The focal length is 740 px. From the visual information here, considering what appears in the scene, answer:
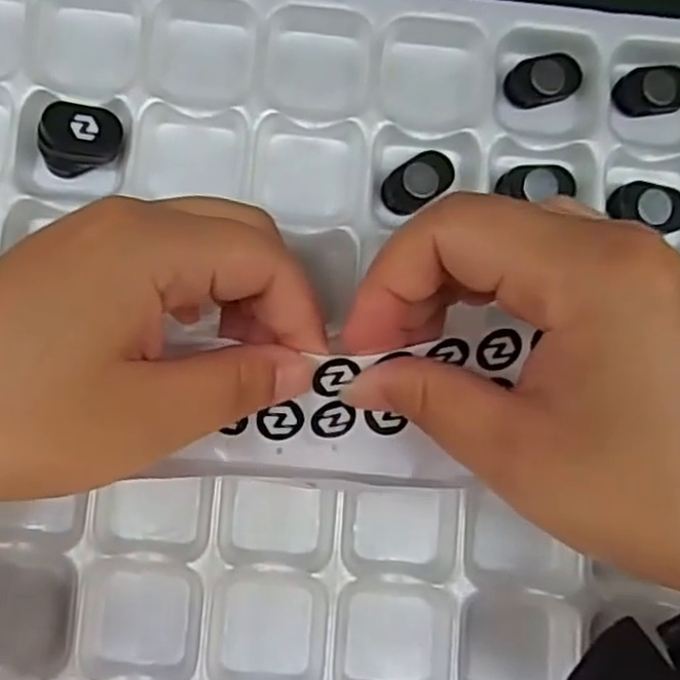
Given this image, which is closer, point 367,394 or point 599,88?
point 367,394

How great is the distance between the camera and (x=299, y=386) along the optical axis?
20.7 cm

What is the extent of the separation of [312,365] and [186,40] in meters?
0.158

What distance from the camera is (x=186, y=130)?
28.4 cm

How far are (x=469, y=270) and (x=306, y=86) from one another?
0.480ft

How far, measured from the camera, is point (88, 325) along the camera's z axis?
16.5cm

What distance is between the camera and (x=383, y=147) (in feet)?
0.957

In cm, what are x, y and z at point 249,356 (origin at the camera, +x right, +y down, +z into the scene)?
(-2.5, 0.4, 19.7)

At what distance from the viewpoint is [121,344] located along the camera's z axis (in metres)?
0.168

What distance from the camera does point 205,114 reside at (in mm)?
280

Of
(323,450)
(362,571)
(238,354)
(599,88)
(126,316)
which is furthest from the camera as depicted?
(599,88)

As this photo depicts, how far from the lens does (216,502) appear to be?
0.864ft

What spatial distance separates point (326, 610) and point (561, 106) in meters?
0.213

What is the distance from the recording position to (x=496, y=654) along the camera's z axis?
0.280m

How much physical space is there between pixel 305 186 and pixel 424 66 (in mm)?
66

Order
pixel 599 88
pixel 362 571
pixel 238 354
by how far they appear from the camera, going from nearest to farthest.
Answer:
pixel 238 354 → pixel 362 571 → pixel 599 88

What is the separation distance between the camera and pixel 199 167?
285mm

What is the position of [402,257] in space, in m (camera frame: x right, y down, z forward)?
(0.015, -0.020, 0.184)

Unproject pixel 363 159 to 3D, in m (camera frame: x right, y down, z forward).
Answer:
(0.008, -0.069, 0.285)

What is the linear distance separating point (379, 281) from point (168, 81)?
146 millimetres

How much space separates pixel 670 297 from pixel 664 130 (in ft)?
0.608

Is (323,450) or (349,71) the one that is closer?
(323,450)
